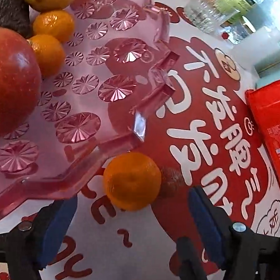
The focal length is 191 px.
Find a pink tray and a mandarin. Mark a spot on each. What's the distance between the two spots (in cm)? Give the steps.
Pink tray: pixel (58, 190), depth ≈ 7.9 cm
Mandarin: pixel (132, 181), depth ≈ 13.7 cm
Difference in the image plane ≈ 3.4 cm
Depth difference = 13.7 - 7.9 = 5.8 cm
Distance = sqrt(difference in the image plane^2 + depth difference^2) = sqrt(3.4^2 + 5.8^2) = 6.7 cm
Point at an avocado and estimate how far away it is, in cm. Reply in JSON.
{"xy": [3, 7], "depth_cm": 10.2}
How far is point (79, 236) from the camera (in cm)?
14.0
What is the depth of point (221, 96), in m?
0.278
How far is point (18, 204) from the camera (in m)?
0.071
